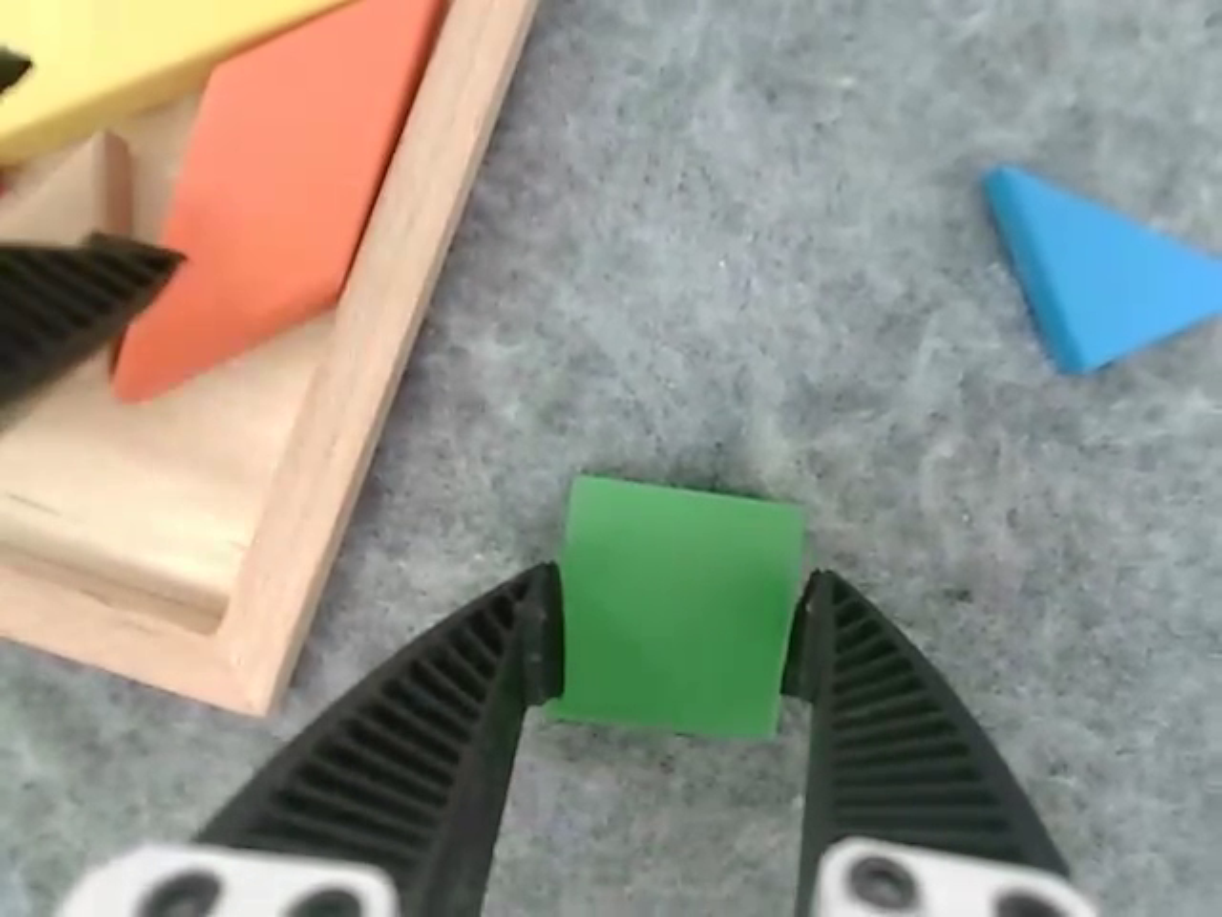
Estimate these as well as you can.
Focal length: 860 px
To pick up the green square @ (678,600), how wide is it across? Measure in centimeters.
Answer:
It's about 3.4 centimeters across.
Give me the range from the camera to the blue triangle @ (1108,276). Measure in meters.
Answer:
The camera is 0.136 meters from the blue triangle @ (1108,276).
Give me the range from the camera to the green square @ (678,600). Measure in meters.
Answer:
Estimated at 0.129 meters.
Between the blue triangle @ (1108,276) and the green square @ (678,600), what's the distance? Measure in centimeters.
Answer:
It comes to 8.4 centimeters.
